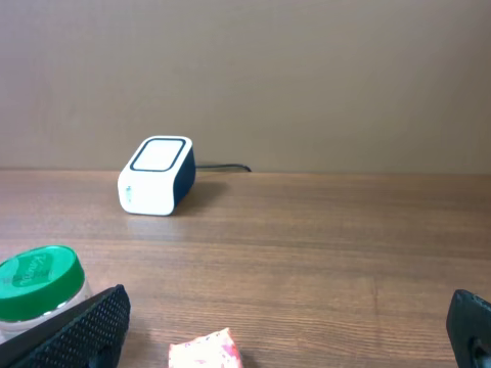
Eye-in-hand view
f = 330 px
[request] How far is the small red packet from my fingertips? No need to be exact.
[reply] about 20 cm
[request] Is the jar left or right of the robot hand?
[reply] left
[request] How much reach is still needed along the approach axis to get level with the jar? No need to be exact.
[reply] about 12 cm
